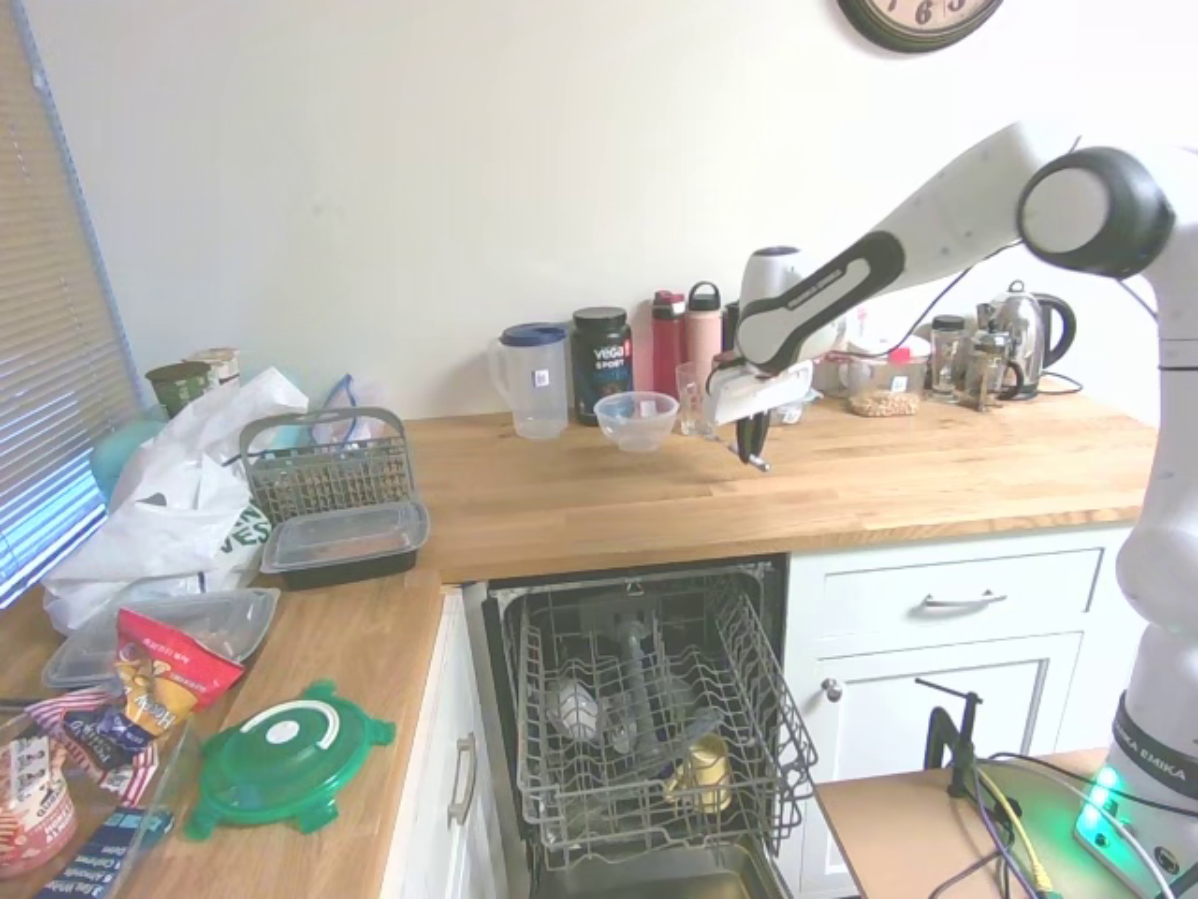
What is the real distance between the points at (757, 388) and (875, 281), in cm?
32.7
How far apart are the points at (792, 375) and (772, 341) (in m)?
0.242
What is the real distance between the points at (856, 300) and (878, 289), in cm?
2.7
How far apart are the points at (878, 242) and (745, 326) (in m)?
0.202
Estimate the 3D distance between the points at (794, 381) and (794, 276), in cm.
20.7
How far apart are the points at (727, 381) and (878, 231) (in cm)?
32.7
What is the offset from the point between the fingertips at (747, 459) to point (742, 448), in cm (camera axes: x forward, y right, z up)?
-1.4, -1.2, 1.9
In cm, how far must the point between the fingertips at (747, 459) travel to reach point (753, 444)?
3.8
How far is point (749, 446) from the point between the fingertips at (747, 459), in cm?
3.8
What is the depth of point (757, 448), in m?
1.222
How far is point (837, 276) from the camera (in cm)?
87.1
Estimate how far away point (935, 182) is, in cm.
81.1
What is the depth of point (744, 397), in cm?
113.9
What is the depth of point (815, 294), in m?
0.898
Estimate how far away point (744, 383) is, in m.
1.123
